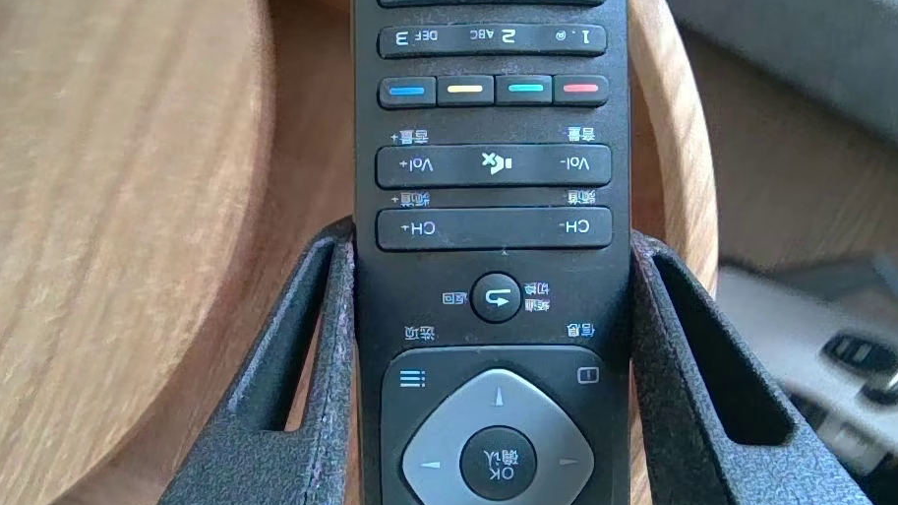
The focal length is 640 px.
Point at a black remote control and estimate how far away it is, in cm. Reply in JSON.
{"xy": [493, 122], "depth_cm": 11.2}
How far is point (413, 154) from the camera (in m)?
0.111
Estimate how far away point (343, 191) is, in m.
0.338
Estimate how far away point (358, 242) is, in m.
0.112
